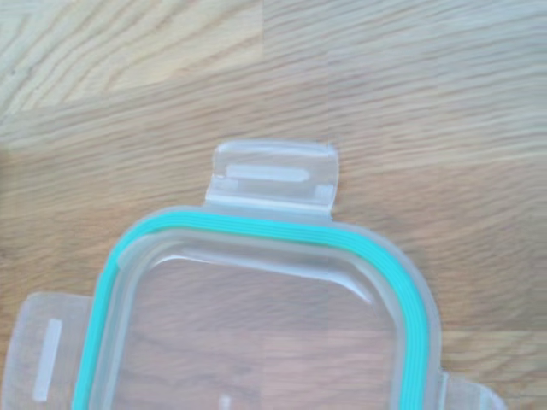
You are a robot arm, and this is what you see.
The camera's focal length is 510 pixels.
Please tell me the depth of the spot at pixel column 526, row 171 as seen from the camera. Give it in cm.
15.3 cm from the camera.
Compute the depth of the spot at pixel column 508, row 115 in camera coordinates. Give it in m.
Close to 0.158 m.
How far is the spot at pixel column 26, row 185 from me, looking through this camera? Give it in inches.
That's 9.2 in.
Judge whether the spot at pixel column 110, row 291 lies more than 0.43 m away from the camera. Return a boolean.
false
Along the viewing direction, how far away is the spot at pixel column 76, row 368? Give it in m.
The depth is 0.201 m.
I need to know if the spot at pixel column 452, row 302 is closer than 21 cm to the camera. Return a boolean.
true
